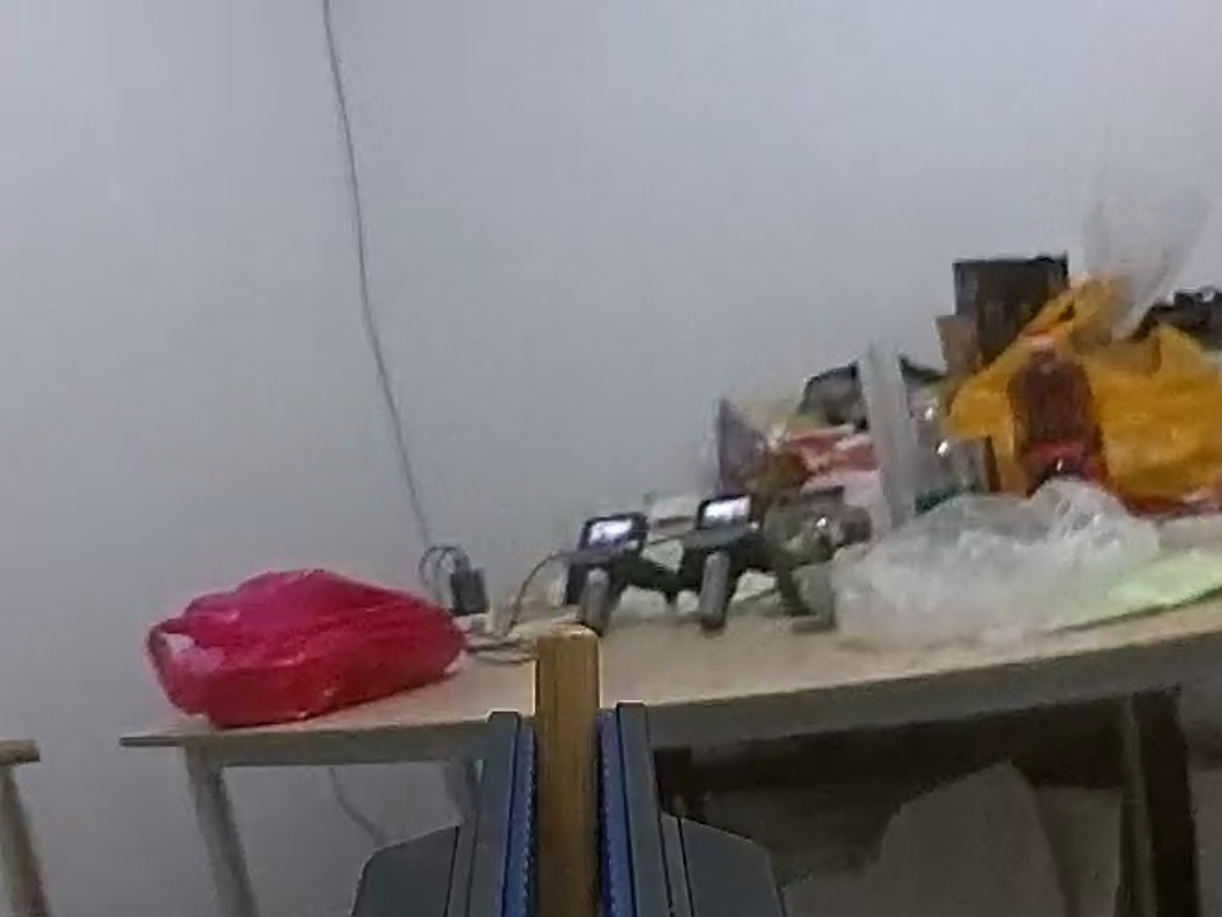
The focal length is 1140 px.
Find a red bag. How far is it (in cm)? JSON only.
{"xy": [278, 647], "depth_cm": 112.4}
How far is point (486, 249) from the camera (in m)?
2.447
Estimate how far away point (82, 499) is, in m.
1.745
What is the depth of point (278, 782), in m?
2.008
